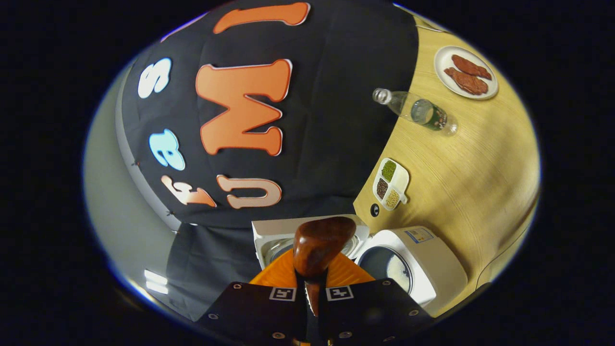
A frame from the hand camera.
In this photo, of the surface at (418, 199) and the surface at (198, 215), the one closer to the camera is the surface at (418, 199).
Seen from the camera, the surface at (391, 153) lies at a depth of 48 centimetres.
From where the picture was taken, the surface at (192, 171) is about 51 centimetres away.
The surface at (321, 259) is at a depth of 8 centimetres.
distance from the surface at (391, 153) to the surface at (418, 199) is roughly 21 centimetres
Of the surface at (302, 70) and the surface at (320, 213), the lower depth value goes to the surface at (302, 70).
